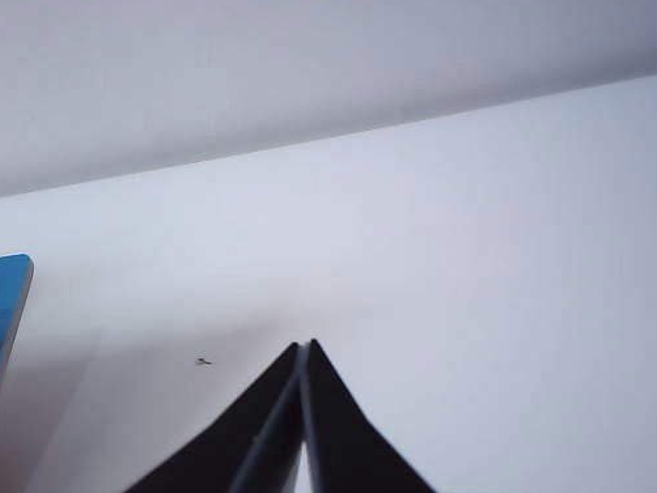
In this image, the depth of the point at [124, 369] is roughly 32.2 centimeters.
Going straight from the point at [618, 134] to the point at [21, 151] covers 53.5 centimeters.
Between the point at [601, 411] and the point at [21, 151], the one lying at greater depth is the point at [21, 151].
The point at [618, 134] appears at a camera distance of 47.2 centimeters.
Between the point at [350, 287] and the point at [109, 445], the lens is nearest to the point at [109, 445].
